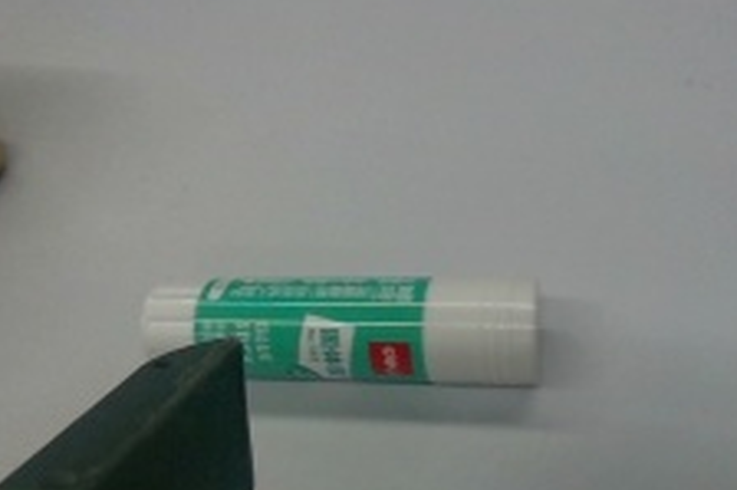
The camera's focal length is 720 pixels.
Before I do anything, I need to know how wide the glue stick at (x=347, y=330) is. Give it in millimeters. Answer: Approximately 24 mm.
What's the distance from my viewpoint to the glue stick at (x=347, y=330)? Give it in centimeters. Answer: 16.3 cm from the camera.
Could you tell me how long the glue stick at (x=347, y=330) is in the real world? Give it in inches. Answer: It measures roughly 3.7 in.
